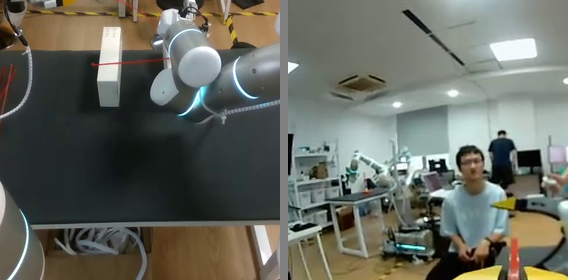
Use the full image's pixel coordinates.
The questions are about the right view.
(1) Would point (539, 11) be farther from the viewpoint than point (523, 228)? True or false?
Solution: false
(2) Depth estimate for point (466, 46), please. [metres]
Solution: 3.05 m.
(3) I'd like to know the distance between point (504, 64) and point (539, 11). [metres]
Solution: Around 1.63 m.
